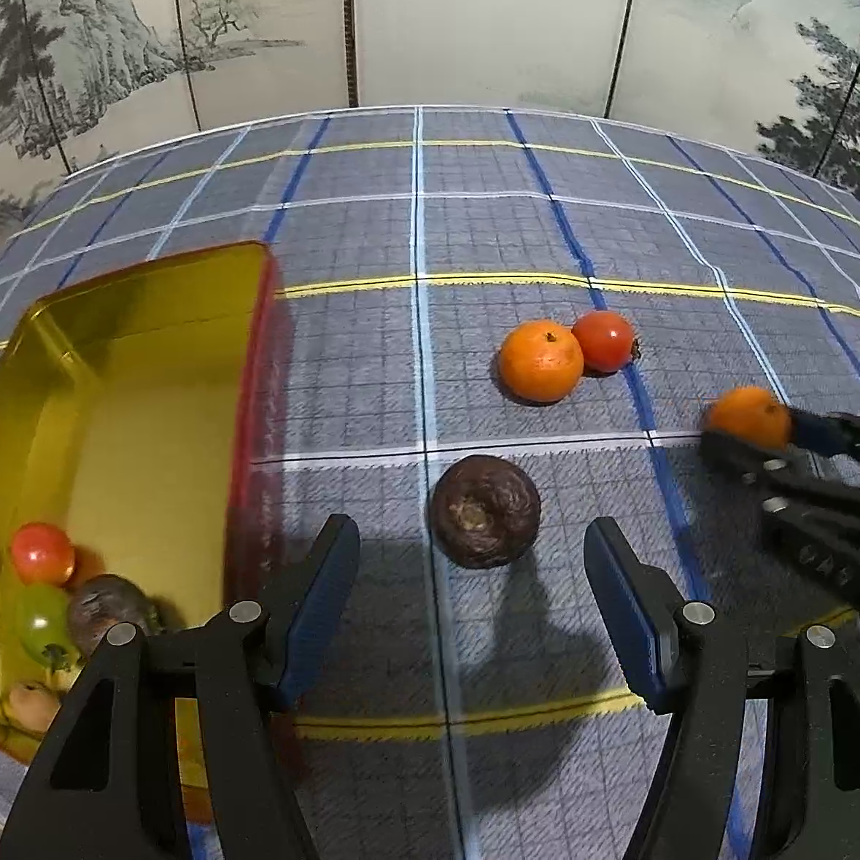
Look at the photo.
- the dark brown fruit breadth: 40 mm
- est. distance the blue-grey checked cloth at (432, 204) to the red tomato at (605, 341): 178 mm
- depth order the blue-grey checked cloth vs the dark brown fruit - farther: The blue-grey checked cloth
